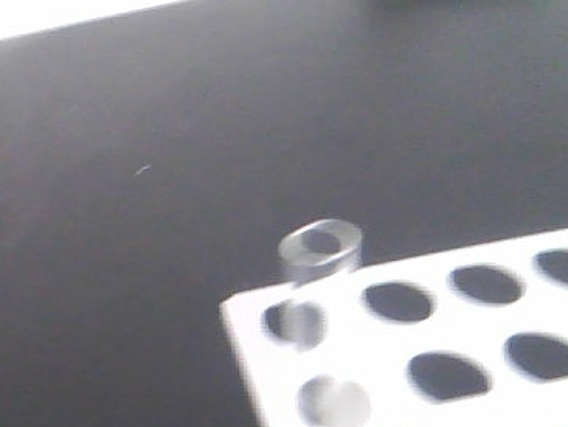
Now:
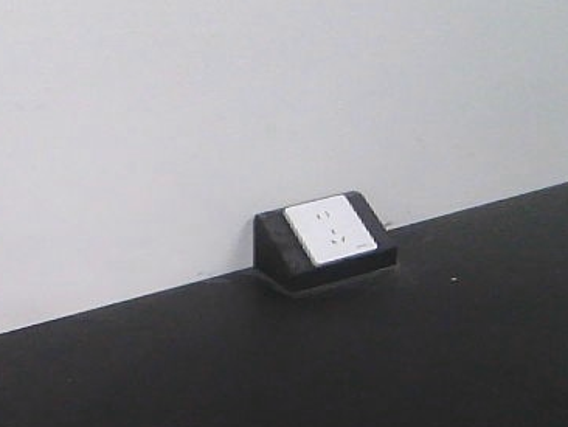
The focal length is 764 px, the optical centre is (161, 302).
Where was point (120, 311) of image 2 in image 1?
[200, 7]
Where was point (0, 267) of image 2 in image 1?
out of view
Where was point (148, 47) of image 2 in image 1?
out of view
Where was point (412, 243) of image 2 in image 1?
out of view
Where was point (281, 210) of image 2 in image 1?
out of view
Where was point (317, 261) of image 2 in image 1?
out of view
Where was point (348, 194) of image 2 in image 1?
out of view
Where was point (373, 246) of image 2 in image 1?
out of view
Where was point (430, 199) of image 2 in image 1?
out of view
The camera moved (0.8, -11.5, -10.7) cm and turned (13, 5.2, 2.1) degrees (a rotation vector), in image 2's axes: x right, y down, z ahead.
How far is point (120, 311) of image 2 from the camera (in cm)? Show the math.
In image 1: (200, 7)
Lens distortion: small
With the camera's turn undone = (200, 7) rotated by (-13, -5.2, -2.1) degrees = (123, 193)
Parallax in y = 193 - 311 = -118 px
Pixels from centre = 193 - 302 = -109 px
Depth = (focal length * move down - pixels from centre * move ahead) / parallax = (764 * (-11.5) - (-109) * (-10.7)) / (-118) = (-8786 - 1166.3) / (-118) = -9952.3 / (-118) = 84.3 cm
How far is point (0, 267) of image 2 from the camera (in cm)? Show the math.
In image 1: out of view, so can't triangulate
Depth by eye ~ 80.2 cm
